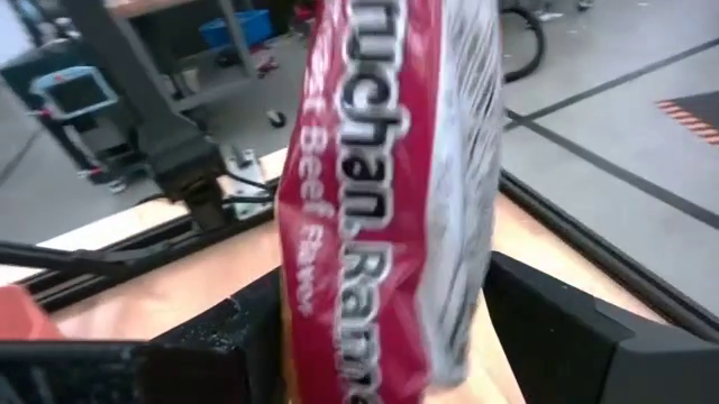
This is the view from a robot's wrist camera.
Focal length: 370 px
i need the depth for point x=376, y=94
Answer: 62 millimeters.
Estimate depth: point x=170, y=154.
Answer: 420 millimeters.
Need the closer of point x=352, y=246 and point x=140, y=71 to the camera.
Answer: Point x=352, y=246.
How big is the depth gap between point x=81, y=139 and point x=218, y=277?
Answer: 1770 millimeters.
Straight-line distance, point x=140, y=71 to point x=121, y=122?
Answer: 2301 millimeters.
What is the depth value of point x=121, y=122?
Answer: 2283 millimeters.
